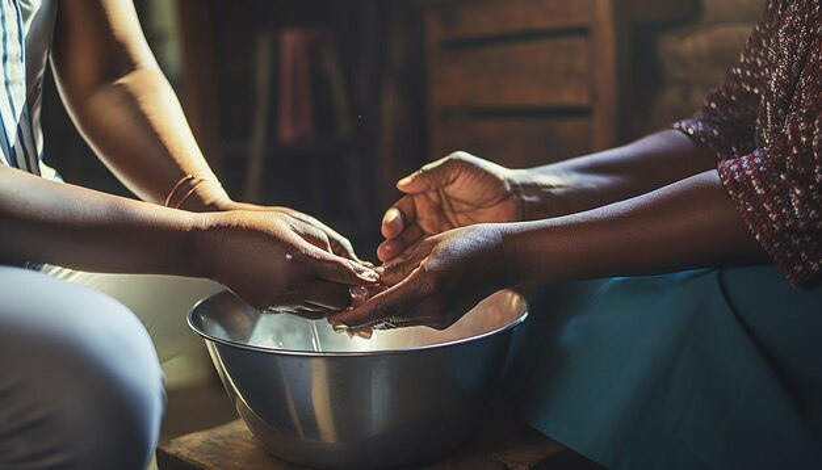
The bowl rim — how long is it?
1.1 feet

